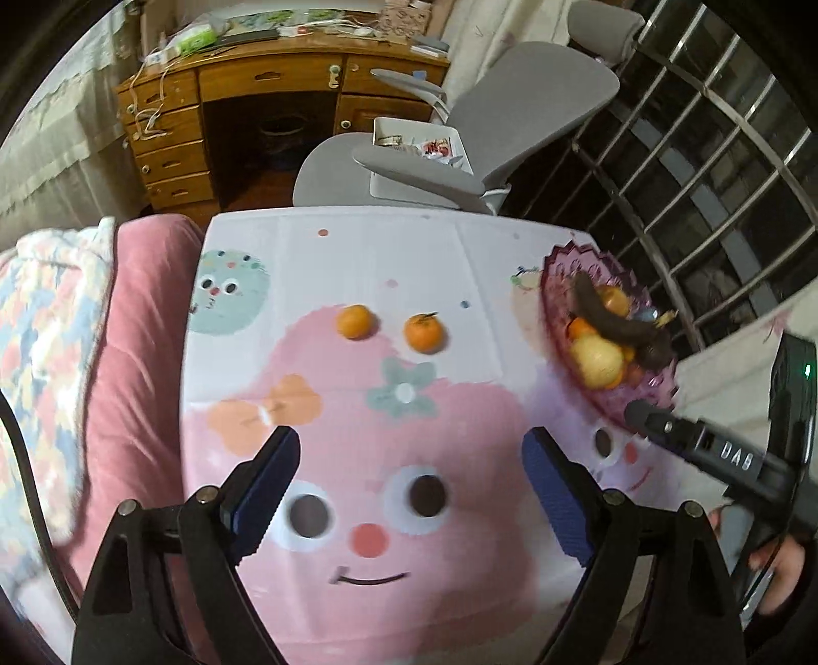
**How wide is the small orange fruit located at (x=424, y=333) from the gripper's point of view? Round it. Reply in plain English.**
Roughly 4 cm.

**How far does the dark brown curved fruit located at (x=617, y=329) lie from the point of view of this shot? Round it. Reply in plain English.**
About 33 cm.

